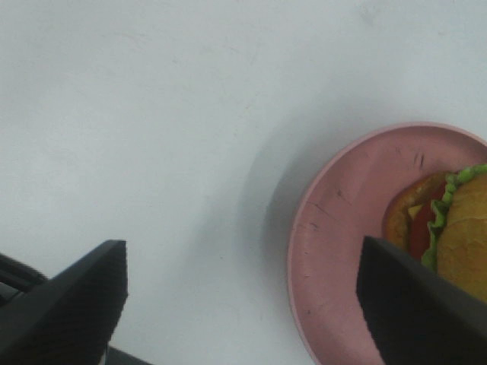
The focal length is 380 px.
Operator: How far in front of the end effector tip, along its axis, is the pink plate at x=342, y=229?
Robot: 14.9 cm
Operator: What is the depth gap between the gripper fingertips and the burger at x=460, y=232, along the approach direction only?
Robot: 9.0 cm
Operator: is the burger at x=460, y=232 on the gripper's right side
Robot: yep
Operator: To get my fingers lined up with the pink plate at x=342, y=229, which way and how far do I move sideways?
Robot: right by 7.8 cm
